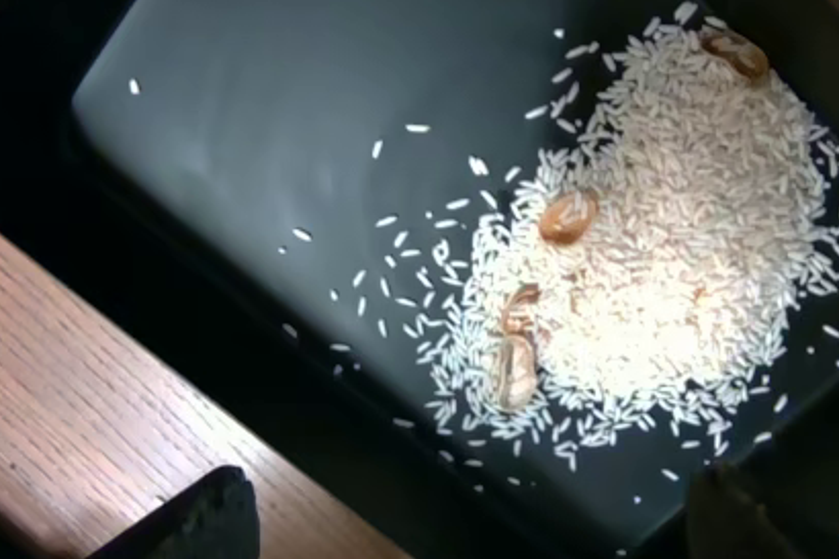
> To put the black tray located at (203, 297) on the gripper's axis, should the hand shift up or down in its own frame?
For pointing at the black tray located at (203, 297), the required vertical shift in the gripper's frame is down.
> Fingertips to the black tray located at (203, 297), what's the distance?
The gap between the jaw tips and the black tray located at (203, 297) is about 6.0 inches.
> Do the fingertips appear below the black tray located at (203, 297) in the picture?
Yes.
